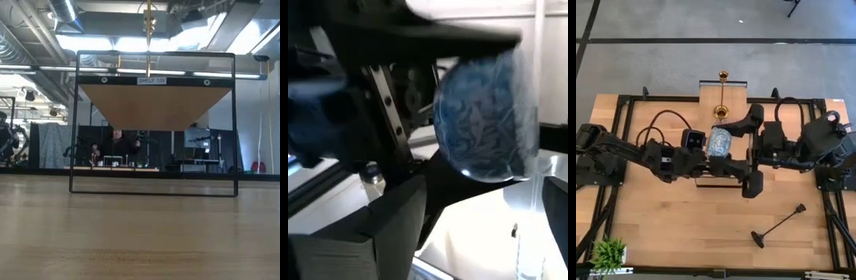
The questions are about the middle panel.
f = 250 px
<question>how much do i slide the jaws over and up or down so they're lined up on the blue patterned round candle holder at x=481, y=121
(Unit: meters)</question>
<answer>It needs 0.002 m left and 0.029 m up.</answer>
